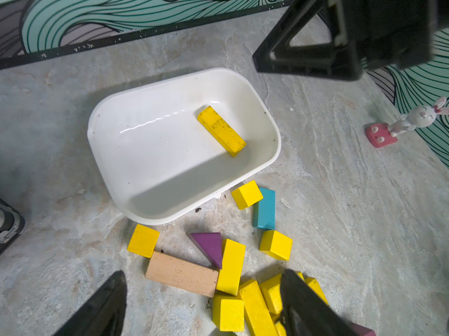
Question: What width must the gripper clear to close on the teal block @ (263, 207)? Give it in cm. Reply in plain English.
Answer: The teal block @ (263, 207) is roughly 3.4 cm across.

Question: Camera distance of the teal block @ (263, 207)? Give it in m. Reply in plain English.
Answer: The teal block @ (263, 207) sits 0.299 m from the camera.

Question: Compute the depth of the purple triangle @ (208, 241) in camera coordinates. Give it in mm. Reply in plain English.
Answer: From the viewpoint of this photo, the purple triangle @ (208, 241) is 249 mm away.

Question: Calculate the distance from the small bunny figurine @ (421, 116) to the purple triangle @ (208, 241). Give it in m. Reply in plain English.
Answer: The small bunny figurine @ (421, 116) and the purple triangle @ (208, 241) are 0.491 m apart.

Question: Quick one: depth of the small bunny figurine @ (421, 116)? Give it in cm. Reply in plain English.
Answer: From where the picture was taken, the small bunny figurine @ (421, 116) is about 39.0 cm away.

